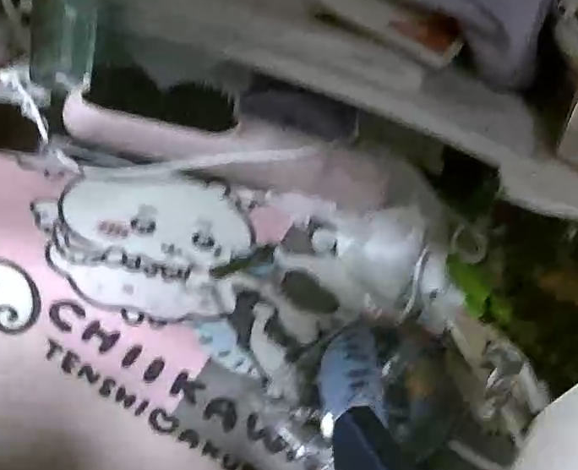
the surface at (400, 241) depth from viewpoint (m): 0.28
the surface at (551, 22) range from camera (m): 0.30
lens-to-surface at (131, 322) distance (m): 0.19
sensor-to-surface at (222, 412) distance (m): 0.18
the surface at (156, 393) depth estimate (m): 0.17
